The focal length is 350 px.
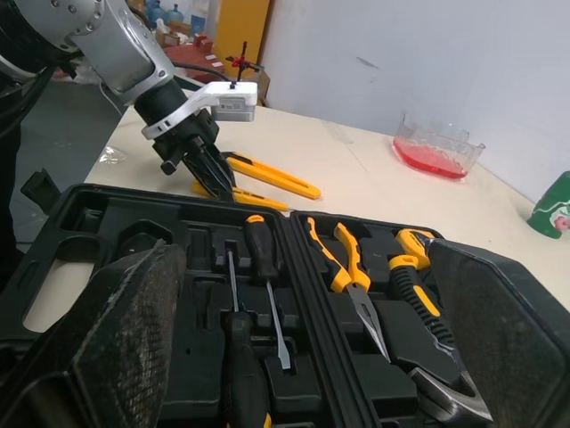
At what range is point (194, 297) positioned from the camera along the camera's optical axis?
249 millimetres

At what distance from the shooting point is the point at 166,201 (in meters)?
0.32

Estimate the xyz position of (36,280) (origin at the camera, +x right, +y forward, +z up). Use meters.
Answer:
(-0.152, 0.211, -0.040)

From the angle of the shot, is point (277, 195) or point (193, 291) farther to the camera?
point (277, 195)

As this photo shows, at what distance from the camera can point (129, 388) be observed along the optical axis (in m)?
0.06

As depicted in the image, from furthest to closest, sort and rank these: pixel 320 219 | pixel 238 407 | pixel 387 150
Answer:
pixel 387 150 → pixel 320 219 → pixel 238 407

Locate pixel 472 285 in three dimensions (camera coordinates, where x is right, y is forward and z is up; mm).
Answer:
(42, 77, -16)

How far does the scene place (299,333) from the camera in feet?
0.80

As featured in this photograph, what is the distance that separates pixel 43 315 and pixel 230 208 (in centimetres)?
17.0

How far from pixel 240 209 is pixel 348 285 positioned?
0.12 meters

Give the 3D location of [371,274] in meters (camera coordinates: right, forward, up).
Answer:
(0.078, 0.315, -0.054)

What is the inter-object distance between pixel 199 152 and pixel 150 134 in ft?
0.16

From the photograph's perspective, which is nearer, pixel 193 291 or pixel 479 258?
pixel 479 258

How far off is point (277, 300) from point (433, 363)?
0.12 m

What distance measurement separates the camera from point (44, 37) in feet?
0.92

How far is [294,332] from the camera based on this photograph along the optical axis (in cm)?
24.7

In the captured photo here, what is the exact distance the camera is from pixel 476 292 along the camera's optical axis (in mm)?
76

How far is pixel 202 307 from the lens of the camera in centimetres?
24.5

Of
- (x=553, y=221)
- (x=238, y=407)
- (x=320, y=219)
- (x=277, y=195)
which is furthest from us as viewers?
(x=553, y=221)

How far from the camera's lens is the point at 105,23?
0.28m

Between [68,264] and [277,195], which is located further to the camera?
[277,195]

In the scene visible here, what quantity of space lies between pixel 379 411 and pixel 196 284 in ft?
0.49
